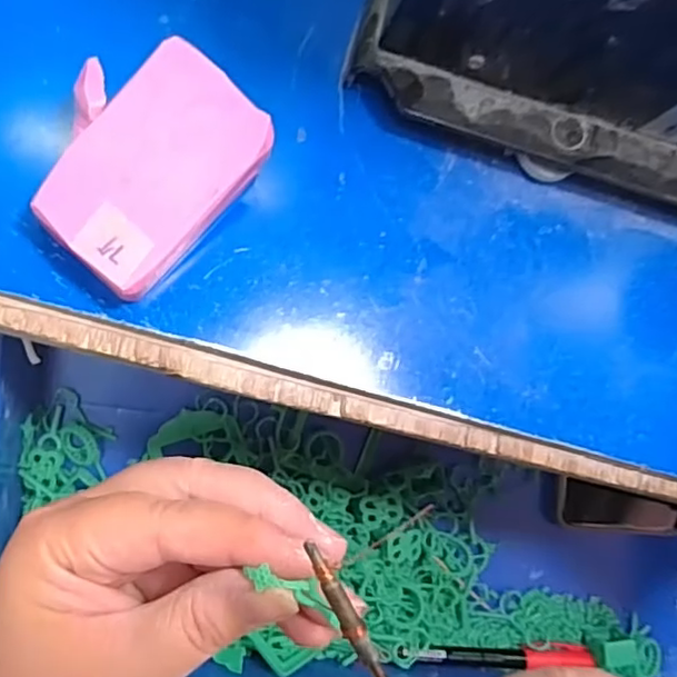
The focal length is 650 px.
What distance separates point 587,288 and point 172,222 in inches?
6.22

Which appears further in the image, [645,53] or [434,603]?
[434,603]

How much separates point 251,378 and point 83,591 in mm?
98

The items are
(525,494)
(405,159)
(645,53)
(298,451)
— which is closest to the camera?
(645,53)

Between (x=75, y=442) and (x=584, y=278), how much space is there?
25.2cm

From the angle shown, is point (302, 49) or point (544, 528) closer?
point (302, 49)

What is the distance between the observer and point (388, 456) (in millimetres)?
384

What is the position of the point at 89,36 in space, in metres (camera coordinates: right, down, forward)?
(-0.091, -0.107, 0.234)

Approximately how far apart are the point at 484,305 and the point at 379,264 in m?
0.042

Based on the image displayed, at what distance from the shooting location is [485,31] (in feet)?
0.769

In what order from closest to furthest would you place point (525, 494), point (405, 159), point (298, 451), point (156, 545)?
point (156, 545) < point (405, 159) < point (298, 451) < point (525, 494)

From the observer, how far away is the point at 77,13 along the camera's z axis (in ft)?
0.767

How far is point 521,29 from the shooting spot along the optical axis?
232 mm

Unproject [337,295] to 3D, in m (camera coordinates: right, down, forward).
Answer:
(-0.004, -0.014, 0.243)

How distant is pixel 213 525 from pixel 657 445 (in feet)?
0.597

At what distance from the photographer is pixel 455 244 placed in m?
0.260

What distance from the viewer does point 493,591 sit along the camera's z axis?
0.393m

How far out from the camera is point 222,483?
175 mm

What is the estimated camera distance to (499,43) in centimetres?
23.9

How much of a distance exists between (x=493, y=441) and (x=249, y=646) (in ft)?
0.582

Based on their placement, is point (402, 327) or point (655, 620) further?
point (655, 620)

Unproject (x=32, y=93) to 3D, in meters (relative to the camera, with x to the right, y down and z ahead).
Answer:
(-0.109, -0.085, 0.223)

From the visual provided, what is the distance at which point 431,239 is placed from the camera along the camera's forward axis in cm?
25.7
